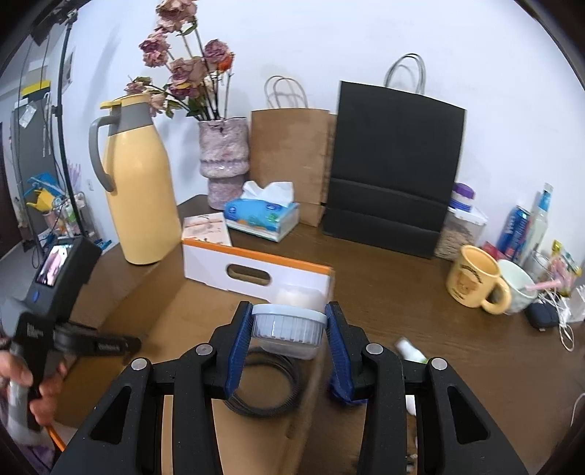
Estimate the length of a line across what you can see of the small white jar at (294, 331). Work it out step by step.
Real size ≈ 3.4 cm
Edge pixels: (253, 324), (322, 337)
Apparent size = √((322 - 253)² + (337 - 324)²) = 70 px
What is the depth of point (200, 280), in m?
0.330
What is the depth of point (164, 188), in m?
0.347
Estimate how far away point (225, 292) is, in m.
0.324
